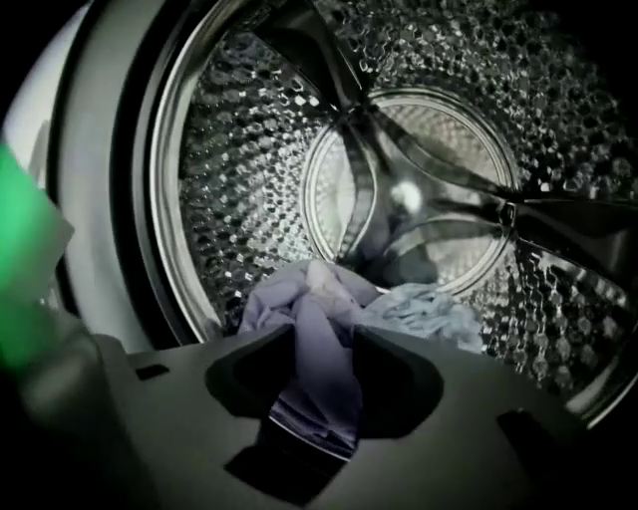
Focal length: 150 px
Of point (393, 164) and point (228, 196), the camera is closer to point (228, 196).
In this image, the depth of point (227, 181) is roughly 0.225 m.
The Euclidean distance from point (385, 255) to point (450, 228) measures 0.167 m.
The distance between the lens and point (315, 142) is 0.355 m.
